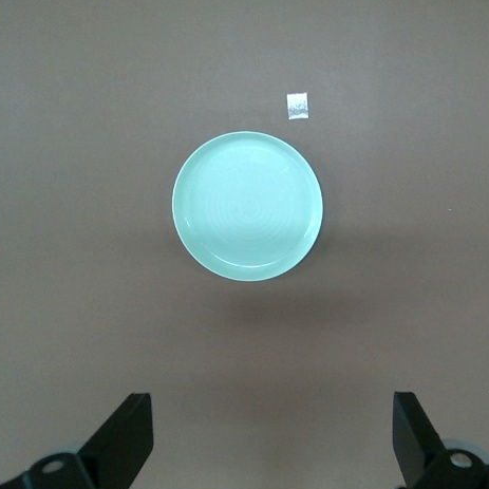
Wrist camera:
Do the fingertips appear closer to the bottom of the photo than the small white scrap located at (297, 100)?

yes

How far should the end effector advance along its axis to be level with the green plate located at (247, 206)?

35.8 cm

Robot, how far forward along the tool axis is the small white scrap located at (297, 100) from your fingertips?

34.5 cm

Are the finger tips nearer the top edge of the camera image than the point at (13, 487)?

yes

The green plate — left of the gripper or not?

yes

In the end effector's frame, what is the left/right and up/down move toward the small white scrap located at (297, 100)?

right 0.8 cm, then up 20.9 cm

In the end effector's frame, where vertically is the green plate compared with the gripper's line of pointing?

up 8.3 cm

